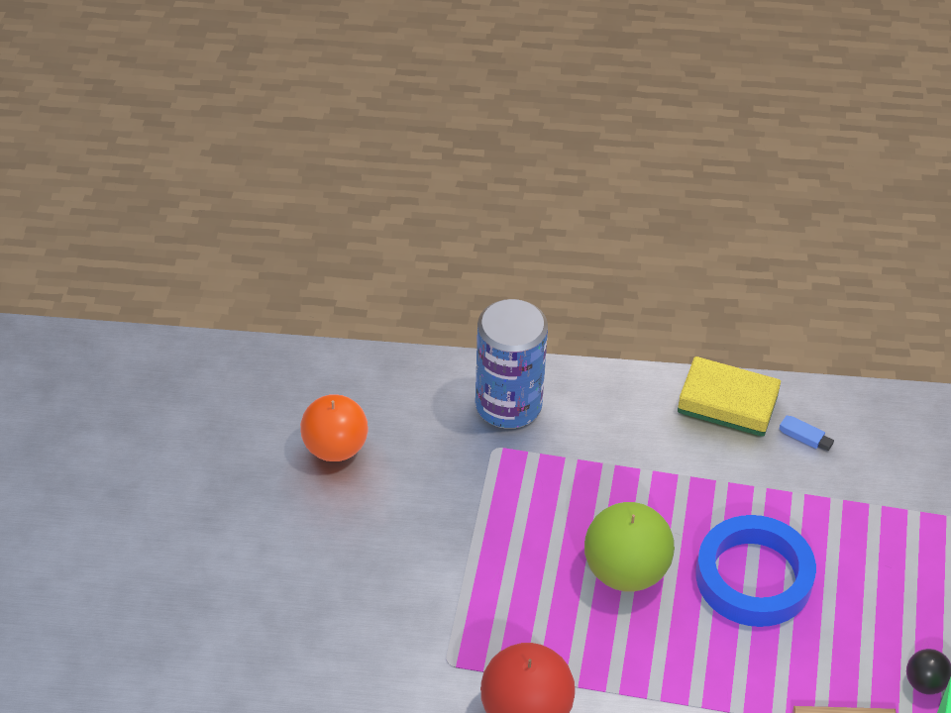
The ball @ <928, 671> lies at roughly 1.72 m from the camera.
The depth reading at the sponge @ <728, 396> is 1.93 m.
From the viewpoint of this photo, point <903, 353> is 3.11 m away.
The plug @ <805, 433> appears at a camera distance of 1.93 m.
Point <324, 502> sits 1.87 m from the camera.
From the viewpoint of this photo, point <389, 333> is 3.12 m away.
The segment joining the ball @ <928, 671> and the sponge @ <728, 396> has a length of 0.35 m.
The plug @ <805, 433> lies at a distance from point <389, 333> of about 1.28 m.
